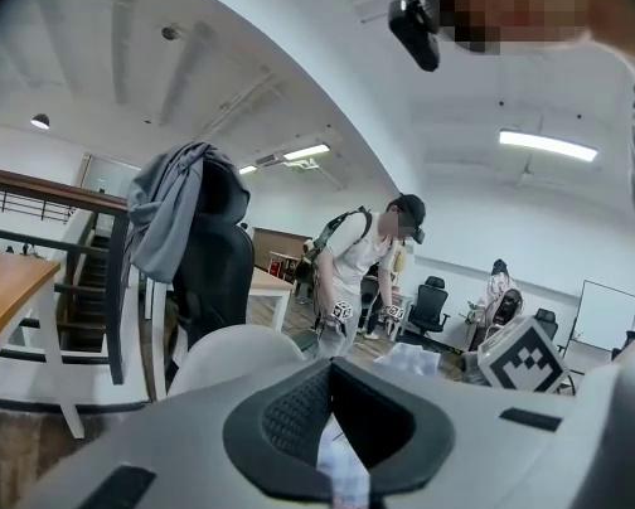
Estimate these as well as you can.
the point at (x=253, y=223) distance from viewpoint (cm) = 591
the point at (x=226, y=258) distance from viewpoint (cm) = 43
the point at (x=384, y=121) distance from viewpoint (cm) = 171
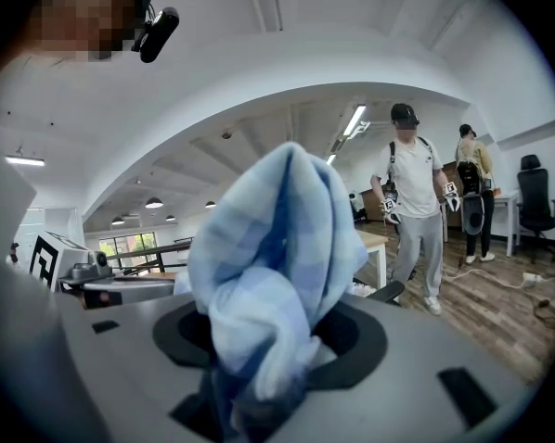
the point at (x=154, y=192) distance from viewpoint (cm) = 434
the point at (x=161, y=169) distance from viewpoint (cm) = 334
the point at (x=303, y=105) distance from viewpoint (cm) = 236
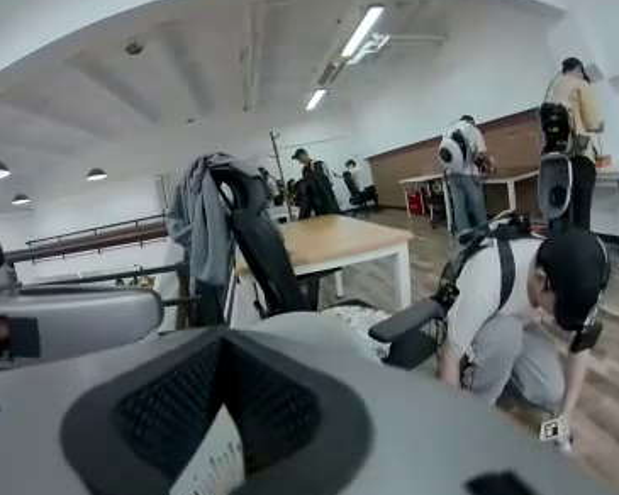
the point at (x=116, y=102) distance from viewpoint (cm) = 316
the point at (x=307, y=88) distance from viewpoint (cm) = 484
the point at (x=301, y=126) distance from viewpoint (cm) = 513
